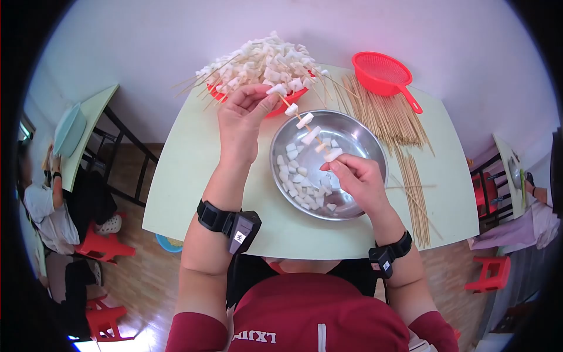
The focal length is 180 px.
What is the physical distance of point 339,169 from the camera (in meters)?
0.25

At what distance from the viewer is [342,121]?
347 mm

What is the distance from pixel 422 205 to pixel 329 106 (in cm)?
36.2

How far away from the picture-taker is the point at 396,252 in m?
0.26

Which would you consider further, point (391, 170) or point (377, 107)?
point (377, 107)

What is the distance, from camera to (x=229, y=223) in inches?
9.41

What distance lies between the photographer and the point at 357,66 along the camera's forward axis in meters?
0.42

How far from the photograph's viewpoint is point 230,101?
0.22m

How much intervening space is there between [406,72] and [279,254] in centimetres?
59.6

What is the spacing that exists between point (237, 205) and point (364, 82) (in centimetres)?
46.2

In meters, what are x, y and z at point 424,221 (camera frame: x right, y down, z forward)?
(0.328, 0.121, 0.342)

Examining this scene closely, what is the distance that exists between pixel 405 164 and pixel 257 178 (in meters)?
0.37

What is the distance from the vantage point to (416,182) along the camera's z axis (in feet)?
1.26

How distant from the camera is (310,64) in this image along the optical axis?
1.101ft

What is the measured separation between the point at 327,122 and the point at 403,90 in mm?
247

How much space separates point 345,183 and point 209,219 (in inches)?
7.85

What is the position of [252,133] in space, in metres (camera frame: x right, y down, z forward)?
(-0.050, -0.050, 0.228)

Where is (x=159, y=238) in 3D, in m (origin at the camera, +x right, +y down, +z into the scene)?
(-0.740, 0.370, 0.768)

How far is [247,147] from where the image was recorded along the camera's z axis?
0.23m
